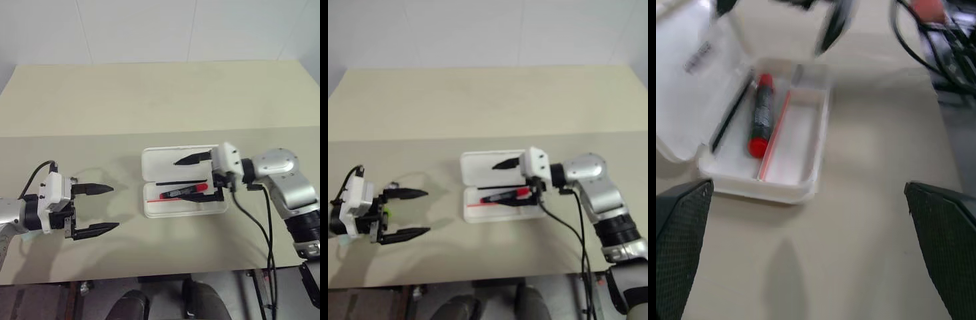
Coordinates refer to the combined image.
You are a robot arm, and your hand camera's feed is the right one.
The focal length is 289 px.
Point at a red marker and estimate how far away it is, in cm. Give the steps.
Pixel: (760, 111)
Edge pixels: (752, 115), (773, 117)
Size in pixels = √((773 - 752)² + (117 - 115)²) = 21 px
Actual size ≈ 1.9 cm
Distance from the camera = focal length · actual size / size in pixels = 289 · 1.9 / 21 = 26.1 cm
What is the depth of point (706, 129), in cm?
23.0
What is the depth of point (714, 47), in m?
0.259
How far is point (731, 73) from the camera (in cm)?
28.5
